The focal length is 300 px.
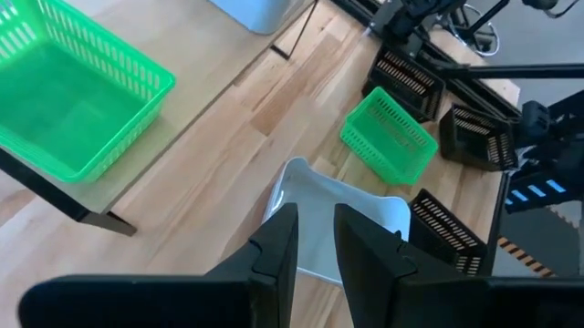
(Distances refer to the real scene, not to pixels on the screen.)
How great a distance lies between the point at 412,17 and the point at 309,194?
0.442 metres

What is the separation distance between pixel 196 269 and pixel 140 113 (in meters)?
0.236

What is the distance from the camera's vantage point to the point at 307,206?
18.41 inches

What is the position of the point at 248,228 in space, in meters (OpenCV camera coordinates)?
(-0.066, 0.090, 0.430)

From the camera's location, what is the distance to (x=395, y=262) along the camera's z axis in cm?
6.3

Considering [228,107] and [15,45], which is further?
[228,107]

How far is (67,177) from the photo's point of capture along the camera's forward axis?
206 millimetres

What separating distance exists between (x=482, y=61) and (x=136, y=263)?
858 mm

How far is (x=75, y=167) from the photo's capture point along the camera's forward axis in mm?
259

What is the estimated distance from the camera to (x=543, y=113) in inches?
25.19

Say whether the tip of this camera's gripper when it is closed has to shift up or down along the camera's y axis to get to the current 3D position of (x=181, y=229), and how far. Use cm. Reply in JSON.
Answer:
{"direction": "down", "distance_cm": 6.6}

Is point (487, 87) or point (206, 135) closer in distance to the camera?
point (206, 135)

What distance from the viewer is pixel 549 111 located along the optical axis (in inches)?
24.78

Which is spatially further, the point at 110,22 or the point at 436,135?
the point at 436,135

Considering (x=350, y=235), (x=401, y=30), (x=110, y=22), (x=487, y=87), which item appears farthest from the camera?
(x=487, y=87)

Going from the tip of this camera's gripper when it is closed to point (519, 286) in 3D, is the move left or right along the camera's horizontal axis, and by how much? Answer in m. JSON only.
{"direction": "right", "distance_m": 0.017}

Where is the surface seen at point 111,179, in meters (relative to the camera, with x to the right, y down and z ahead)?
(-0.159, 0.011, 0.256)

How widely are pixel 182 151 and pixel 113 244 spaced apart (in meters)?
0.151

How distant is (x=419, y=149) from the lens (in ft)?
1.808

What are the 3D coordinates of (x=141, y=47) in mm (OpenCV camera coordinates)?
(-159, -125, 307)

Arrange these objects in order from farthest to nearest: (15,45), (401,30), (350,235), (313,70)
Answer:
(401,30)
(313,70)
(15,45)
(350,235)

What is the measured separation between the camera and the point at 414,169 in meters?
0.516

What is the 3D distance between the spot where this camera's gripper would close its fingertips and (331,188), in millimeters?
355

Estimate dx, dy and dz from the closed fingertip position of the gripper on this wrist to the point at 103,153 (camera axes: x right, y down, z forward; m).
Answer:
(-0.151, -0.029, 0.107)

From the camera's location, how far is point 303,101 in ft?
1.764

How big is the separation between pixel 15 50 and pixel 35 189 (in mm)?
146

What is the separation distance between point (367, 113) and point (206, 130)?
30.4cm
